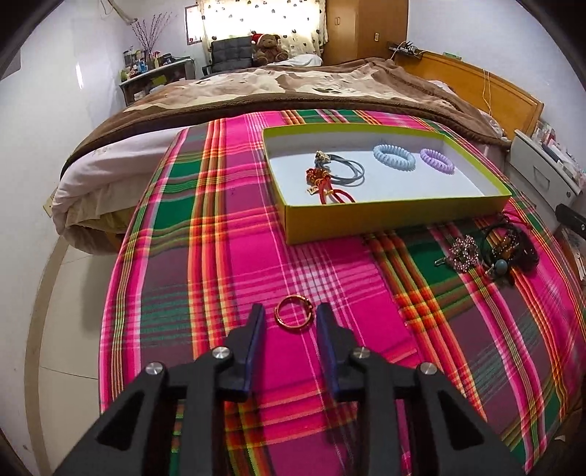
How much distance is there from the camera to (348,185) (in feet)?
0.660

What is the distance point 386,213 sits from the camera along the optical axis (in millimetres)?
148

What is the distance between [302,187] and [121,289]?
0.579ft

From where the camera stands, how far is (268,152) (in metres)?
0.240

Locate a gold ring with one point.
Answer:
(293,313)

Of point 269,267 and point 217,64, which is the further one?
point 217,64

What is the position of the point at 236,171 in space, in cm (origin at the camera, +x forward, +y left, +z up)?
(22.4, 5.7, 8.5)

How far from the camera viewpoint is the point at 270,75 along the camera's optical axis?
1.015 meters

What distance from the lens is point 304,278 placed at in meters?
0.142

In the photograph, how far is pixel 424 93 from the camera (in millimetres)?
864

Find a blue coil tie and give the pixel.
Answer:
(393, 157)

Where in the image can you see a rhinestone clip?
(464, 253)

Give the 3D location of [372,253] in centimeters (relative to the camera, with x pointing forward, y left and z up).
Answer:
(15.5, -6.0, -0.1)

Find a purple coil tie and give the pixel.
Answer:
(436, 161)

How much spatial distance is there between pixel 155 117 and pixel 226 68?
1984 millimetres

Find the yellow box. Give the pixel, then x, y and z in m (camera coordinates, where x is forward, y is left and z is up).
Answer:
(366, 220), at (0.151, -0.054, 0.022)

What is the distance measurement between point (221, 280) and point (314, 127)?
20.4 cm

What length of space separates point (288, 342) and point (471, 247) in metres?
0.171

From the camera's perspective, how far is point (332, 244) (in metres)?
0.160

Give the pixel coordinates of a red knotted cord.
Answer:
(322, 184)

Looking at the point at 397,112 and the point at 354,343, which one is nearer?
the point at 354,343

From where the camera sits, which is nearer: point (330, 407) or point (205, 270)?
point (330, 407)

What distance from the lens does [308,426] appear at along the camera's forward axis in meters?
0.087
